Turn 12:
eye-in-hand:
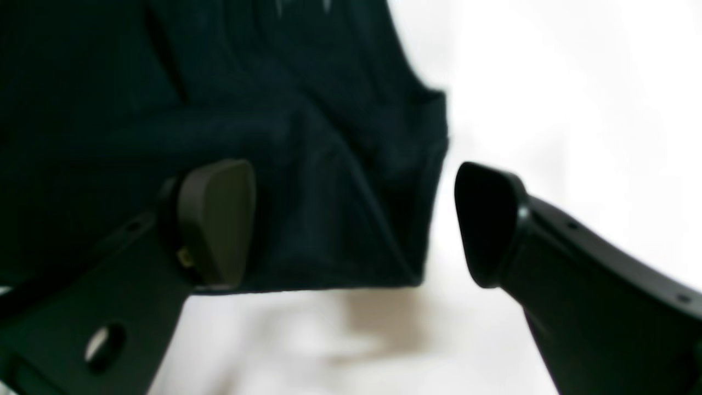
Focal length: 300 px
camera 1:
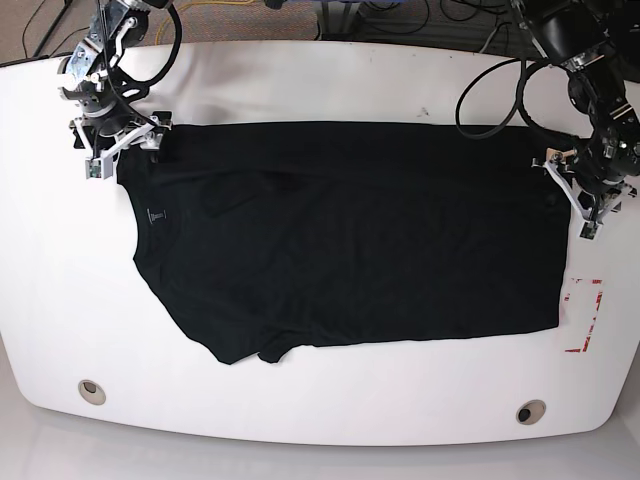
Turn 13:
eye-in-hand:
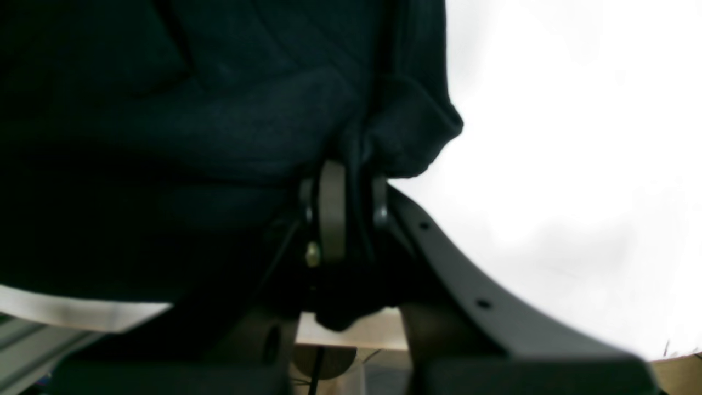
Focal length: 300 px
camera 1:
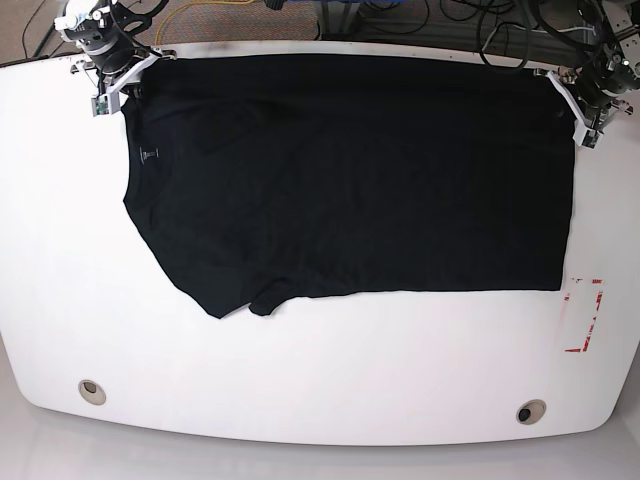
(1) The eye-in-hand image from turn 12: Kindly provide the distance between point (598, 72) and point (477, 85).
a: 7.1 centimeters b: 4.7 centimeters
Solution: a
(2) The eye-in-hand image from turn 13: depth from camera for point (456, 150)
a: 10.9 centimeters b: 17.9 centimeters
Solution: b
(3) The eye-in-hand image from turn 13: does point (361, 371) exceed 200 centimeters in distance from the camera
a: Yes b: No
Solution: b
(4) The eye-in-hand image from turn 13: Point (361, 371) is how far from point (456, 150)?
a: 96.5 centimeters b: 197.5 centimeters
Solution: a
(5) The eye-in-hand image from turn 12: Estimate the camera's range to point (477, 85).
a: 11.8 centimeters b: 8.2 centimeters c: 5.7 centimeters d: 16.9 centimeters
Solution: d
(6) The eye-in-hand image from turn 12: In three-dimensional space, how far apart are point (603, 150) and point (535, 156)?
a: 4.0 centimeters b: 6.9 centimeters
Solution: a
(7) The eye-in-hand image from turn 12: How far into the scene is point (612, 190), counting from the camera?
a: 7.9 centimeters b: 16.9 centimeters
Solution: b
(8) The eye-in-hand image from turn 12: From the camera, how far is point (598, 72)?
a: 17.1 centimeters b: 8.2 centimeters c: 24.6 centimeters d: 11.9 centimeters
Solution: a
